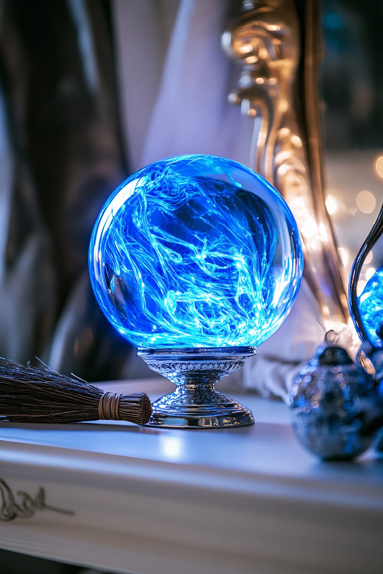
Give me a length estimate for the ornate silver stand located at (197, 387).
[a] 205 mm
[b] 44 mm
[c] 442 mm
[d] 95 mm
[d] 95 mm

